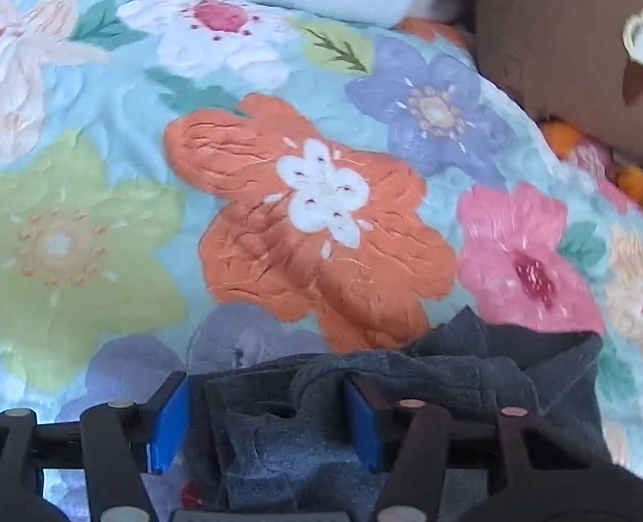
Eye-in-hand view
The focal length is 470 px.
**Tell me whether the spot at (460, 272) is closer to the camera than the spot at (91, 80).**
Nope.

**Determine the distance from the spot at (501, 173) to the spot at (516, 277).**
0.088 m.

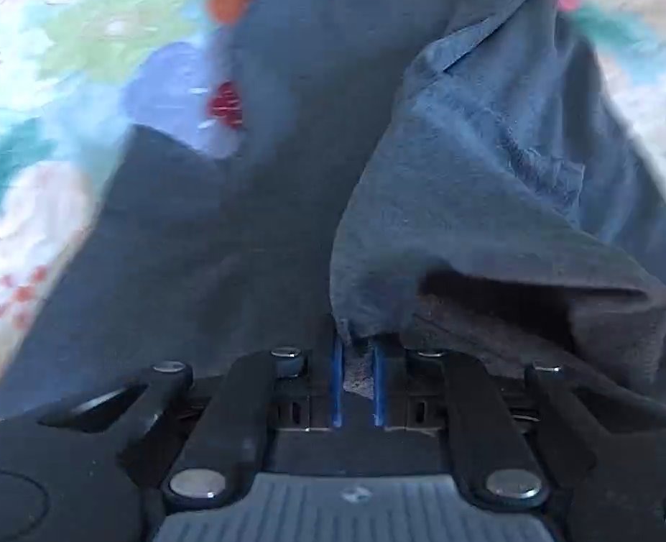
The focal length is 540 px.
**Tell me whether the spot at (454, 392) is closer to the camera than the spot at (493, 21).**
Yep.

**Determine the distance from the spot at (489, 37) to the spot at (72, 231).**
0.236 m.

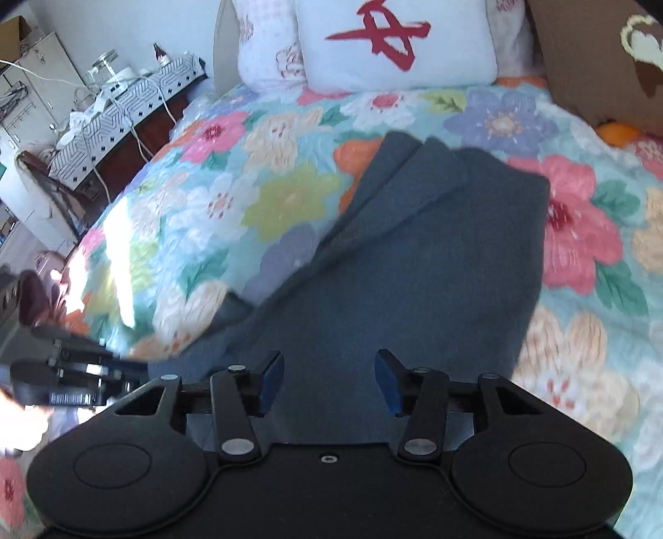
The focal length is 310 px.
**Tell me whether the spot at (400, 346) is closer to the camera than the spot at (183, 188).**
Yep.

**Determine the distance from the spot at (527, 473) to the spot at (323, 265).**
0.242 m.

